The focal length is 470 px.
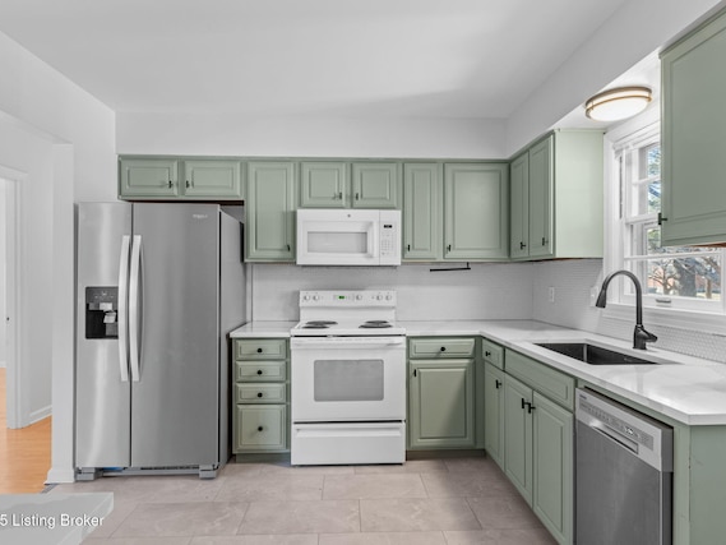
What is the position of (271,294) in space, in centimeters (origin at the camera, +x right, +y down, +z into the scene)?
(-74, 18, 378)

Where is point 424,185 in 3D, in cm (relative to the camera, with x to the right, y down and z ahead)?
(47, -66, 354)

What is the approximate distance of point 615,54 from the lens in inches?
82.3

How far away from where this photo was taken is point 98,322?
2.84m

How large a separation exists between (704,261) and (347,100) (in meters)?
2.28

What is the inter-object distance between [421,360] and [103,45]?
2609mm

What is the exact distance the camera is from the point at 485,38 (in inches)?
93.3

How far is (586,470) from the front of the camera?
1752mm

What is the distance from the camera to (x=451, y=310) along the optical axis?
3.85m

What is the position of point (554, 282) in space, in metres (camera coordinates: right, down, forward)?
(1.43, 0.08, 3.47)

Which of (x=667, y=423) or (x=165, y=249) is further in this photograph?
(x=165, y=249)

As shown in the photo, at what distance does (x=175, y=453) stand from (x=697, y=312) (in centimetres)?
292

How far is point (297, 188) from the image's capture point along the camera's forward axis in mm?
3489

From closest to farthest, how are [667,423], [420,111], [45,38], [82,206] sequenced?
[667,423], [45,38], [82,206], [420,111]

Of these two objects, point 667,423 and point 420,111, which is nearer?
point 667,423

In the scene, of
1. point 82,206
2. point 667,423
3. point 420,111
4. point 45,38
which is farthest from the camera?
point 420,111

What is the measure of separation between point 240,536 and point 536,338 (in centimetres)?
185

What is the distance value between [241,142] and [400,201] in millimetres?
1260

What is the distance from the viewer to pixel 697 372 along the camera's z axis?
69.1 inches

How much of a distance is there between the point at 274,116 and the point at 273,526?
106 inches

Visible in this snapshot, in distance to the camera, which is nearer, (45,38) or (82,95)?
(45,38)

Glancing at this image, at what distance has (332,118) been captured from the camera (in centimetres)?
351

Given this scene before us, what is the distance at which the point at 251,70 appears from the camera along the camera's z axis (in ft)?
9.01
